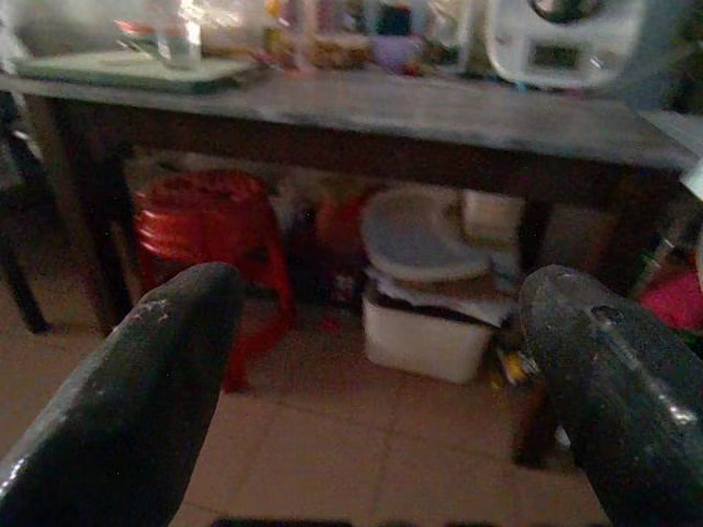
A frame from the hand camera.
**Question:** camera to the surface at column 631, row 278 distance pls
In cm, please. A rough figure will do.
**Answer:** 67

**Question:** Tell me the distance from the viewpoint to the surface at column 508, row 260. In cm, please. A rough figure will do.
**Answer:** 112

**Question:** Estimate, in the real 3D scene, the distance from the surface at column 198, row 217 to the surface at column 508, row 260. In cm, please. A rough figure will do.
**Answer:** 74

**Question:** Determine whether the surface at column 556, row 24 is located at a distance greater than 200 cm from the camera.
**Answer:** No.

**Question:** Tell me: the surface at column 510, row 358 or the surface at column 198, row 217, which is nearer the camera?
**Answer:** surface at column 198, row 217

